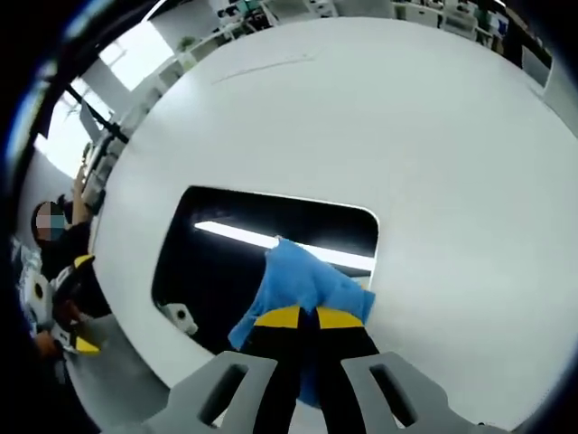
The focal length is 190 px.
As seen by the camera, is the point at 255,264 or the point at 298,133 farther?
the point at 298,133

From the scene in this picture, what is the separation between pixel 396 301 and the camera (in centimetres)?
11.9

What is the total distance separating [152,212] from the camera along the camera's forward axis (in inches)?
9.16

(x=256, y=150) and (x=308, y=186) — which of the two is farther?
(x=256, y=150)

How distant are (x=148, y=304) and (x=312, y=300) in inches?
9.07

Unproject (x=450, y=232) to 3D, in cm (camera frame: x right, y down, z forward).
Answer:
(12.4, 1.0, 12.2)

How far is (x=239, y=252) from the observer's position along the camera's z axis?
0.526 ft

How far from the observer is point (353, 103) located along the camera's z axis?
19.6cm

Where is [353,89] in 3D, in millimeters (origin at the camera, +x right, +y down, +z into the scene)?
(73, -181, 208)

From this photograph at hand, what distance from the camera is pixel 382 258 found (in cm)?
13.2

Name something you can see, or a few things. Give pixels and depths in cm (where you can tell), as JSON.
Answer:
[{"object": "blue cleaning cloth", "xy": [305, 282], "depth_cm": 11.5}, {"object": "dark mirror", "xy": [226, 271]}]

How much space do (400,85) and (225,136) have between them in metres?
0.263

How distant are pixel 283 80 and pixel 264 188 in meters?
0.223

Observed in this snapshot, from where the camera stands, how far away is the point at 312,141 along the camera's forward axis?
188 mm

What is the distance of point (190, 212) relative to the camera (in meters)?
0.196

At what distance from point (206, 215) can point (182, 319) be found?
116 millimetres

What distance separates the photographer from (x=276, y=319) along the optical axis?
8.9 cm

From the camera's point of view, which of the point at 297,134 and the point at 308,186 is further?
the point at 297,134
